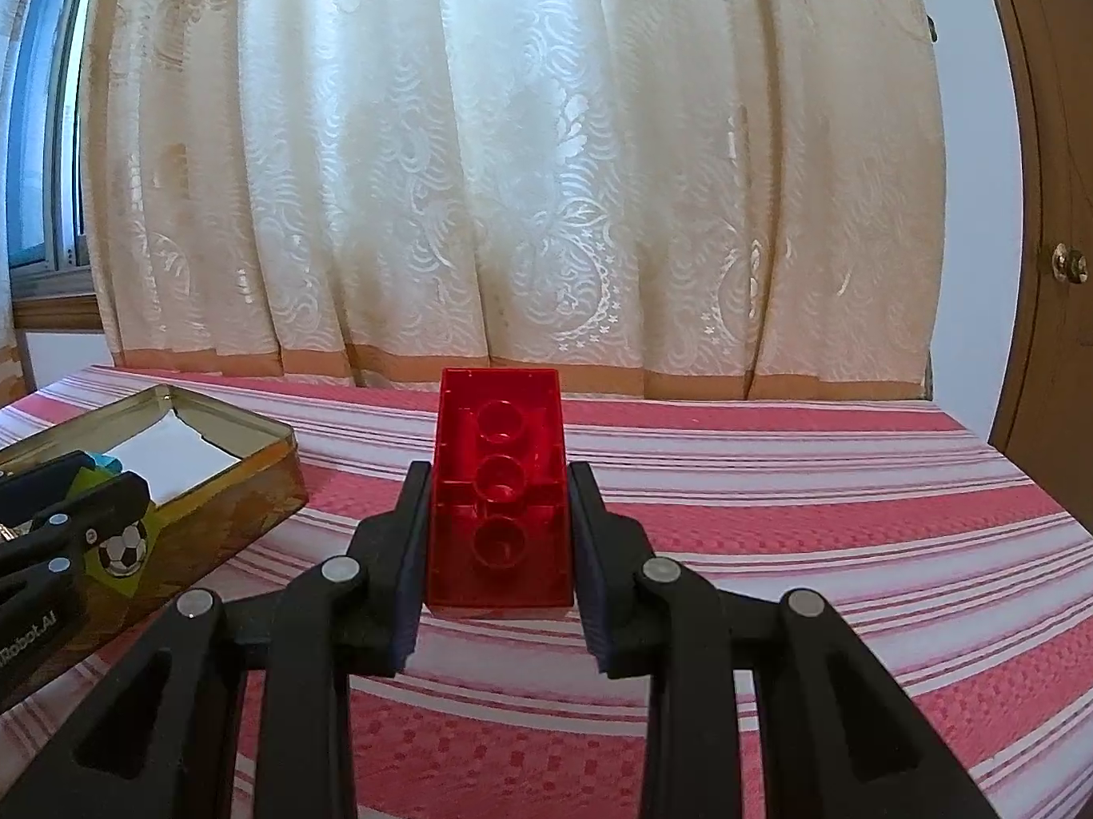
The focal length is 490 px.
Input: the depth at the red block?
Options: 10.2 cm | 19.7 cm
Output: 10.2 cm
Input: Can I get the width of the red block?
Options: 6.1 cm | 3.0 cm | 12.3 cm
Output: 3.0 cm
